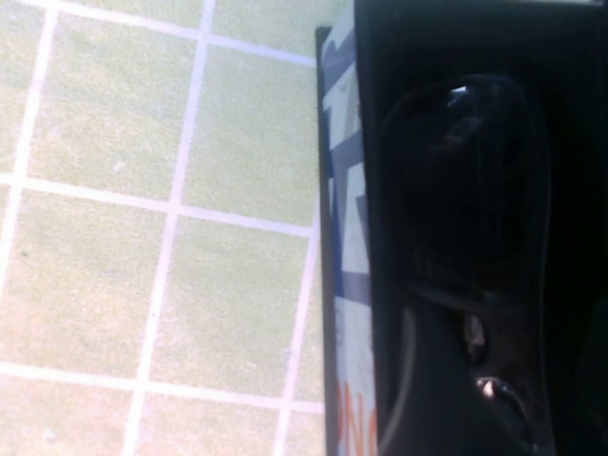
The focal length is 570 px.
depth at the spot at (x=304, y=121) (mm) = 167
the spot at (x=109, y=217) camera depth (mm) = 156
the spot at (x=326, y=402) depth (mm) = 166
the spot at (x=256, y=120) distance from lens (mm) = 164
